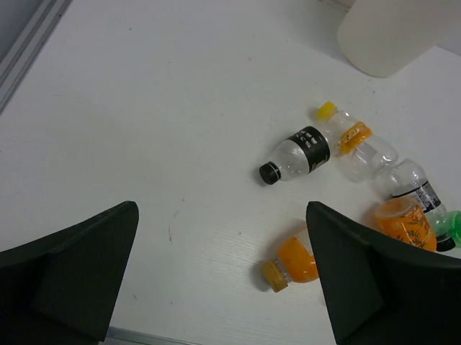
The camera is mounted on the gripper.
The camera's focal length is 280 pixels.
Counting pixel rows from the top of the image, which of the dark label at (310, 139) or the bottle at (293, 265) has the lower row index? The dark label
Measuring distance in pixels from the image's bottom edge, which of the dark label at (310, 139) or the bottle at (293, 265) is farther? The dark label
